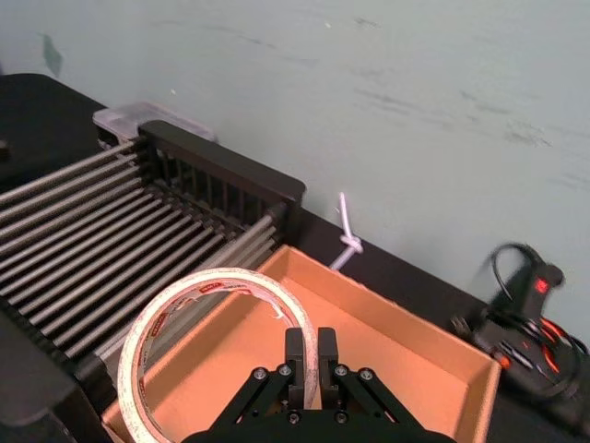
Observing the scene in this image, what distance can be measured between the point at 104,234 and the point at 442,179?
0.342 m

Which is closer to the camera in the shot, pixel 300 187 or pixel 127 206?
pixel 300 187

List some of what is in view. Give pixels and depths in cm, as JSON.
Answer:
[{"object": "brown box", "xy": [397, 342], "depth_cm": 32.0}, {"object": "white tape", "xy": [213, 326], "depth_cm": 28.3}]

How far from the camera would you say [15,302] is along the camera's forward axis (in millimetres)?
302

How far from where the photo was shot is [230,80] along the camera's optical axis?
0.443 metres

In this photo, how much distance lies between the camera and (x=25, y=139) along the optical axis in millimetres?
528

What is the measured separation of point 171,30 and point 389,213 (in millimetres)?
359

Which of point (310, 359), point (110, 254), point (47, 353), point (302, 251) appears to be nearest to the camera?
point (310, 359)

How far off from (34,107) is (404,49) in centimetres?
62.3

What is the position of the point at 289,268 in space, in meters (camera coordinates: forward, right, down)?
(0.359, -0.008, 0.041)

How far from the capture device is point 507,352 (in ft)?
0.927

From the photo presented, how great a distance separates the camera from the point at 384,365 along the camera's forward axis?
30.4 centimetres

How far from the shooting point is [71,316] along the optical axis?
0.978 feet

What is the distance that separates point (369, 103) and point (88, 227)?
0.314 m

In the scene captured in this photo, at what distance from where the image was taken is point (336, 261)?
15.15 inches

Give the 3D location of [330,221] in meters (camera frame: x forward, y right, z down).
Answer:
(0.450, 0.041, -0.007)

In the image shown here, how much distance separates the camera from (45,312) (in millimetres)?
296

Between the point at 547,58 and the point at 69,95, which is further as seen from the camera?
the point at 69,95
